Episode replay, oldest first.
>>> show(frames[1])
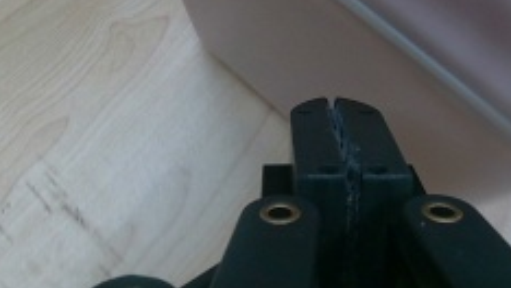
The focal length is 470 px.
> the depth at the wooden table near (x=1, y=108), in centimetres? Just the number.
22.7
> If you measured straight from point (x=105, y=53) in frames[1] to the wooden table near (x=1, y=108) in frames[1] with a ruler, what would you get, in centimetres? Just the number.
5.3
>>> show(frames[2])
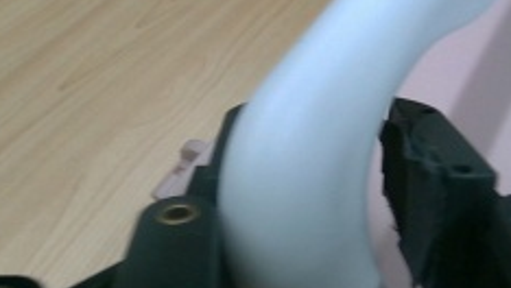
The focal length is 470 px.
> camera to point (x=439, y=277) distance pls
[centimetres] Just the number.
8.1
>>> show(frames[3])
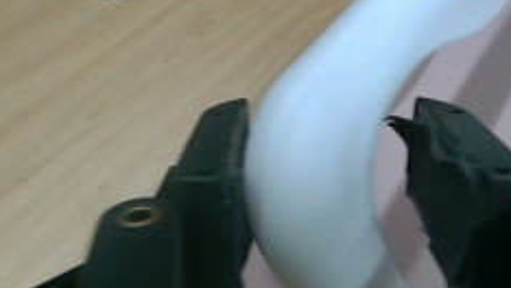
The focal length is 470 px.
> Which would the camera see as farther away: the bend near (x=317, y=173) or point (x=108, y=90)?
point (x=108, y=90)
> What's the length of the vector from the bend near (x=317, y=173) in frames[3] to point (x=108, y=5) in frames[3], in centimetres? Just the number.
38.1
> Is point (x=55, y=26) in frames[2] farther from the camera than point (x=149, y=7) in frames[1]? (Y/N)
Y
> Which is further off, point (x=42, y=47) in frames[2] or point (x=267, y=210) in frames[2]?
point (x=42, y=47) in frames[2]
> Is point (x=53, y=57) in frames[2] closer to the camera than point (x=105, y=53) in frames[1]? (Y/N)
N
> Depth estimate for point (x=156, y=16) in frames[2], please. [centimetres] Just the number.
37.7
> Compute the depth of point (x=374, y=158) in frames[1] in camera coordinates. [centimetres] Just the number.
8.9
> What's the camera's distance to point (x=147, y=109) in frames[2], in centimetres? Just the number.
32.7
